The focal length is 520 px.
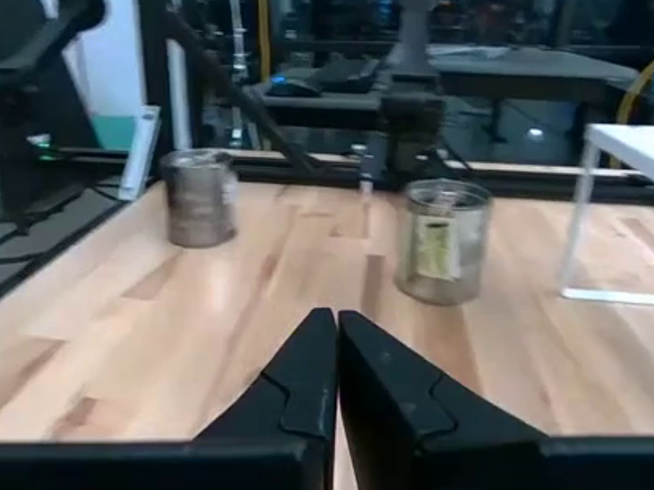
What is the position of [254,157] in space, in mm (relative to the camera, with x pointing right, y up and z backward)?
(-115, 137, -811)

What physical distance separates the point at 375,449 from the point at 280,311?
36.9 centimetres

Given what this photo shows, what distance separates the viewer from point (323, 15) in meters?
2.765

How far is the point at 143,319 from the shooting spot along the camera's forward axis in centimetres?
42.2

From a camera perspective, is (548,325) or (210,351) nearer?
(210,351)

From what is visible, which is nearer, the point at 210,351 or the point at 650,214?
the point at 210,351

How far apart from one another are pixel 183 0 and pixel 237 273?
43.3 centimetres

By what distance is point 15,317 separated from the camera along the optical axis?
0.412 meters

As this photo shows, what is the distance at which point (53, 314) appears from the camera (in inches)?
16.55

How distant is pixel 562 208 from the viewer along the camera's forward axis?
0.706m

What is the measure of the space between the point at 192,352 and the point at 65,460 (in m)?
0.366

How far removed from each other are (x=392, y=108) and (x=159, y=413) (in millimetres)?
506

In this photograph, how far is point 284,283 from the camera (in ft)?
1.609

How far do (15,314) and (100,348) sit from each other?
0.099 meters

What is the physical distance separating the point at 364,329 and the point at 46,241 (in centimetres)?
62.1

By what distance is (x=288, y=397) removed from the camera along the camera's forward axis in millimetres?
68

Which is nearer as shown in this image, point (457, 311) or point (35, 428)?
point (35, 428)

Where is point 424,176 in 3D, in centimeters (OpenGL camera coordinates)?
(13.7, 9.7, -74.5)

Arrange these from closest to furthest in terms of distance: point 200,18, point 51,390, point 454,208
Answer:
point 51,390
point 454,208
point 200,18

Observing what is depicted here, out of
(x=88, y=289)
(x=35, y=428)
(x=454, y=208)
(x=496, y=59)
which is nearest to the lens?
(x=35, y=428)

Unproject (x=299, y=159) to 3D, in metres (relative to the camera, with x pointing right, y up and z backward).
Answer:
(-0.044, 0.130, -0.787)

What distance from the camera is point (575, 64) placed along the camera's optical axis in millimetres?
1137

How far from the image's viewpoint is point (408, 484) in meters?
0.063
